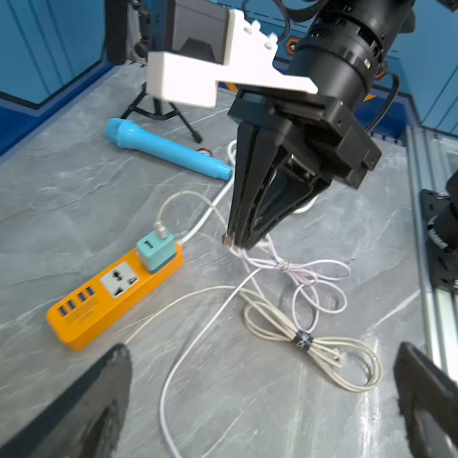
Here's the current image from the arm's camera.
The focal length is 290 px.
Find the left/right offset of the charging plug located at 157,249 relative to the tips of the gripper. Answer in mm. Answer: left: 128
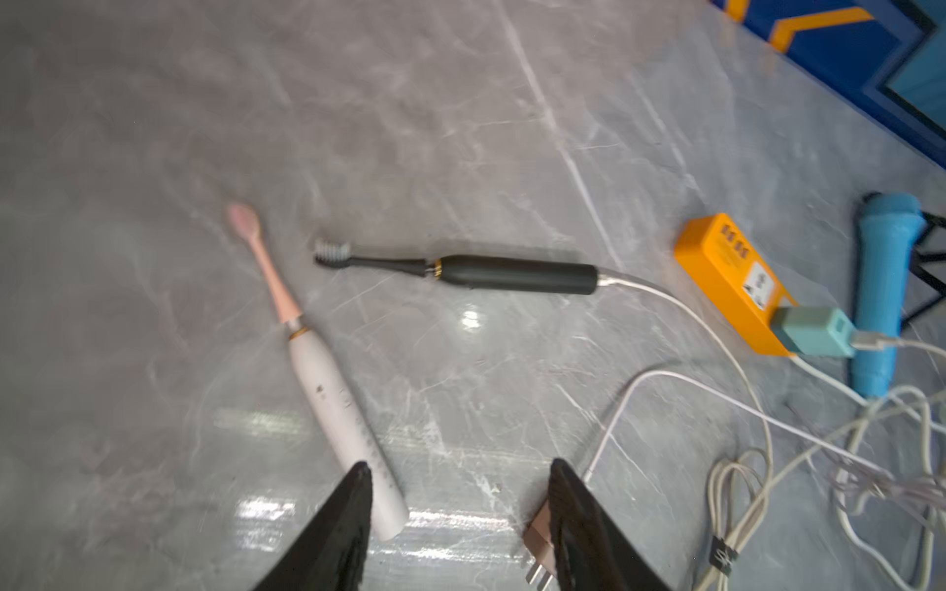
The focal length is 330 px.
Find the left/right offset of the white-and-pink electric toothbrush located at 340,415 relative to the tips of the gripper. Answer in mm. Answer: left: 77
